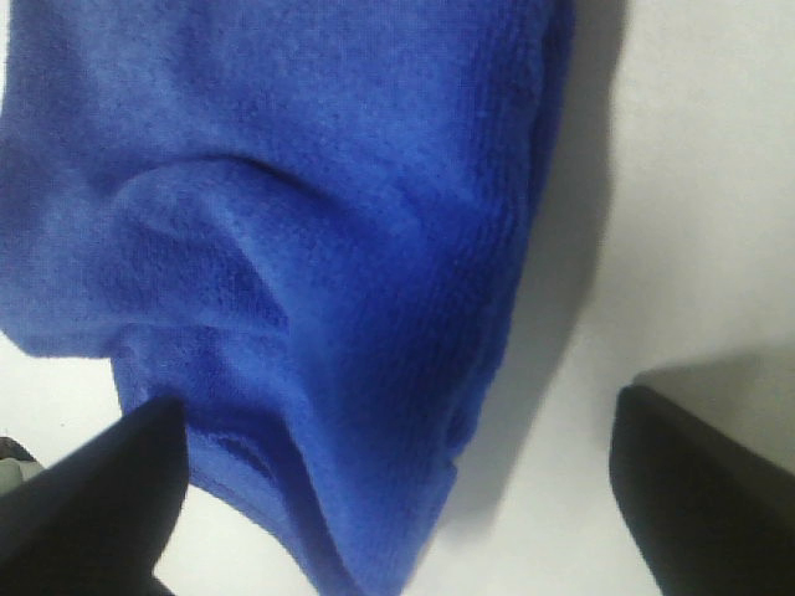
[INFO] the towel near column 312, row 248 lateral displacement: Left: 0.6 in.
